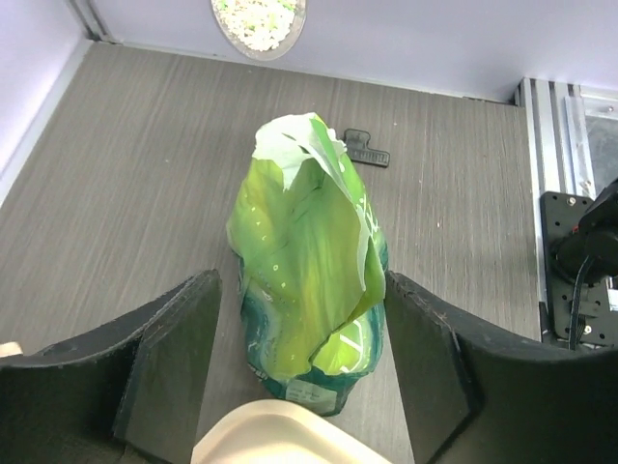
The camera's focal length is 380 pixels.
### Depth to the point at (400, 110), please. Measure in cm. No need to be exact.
58

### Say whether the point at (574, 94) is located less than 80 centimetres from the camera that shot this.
yes

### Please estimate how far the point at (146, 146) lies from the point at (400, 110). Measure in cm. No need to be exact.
38

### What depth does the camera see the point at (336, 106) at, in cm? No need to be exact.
57

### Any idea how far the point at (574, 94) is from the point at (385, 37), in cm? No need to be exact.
32

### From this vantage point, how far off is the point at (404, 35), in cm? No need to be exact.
57

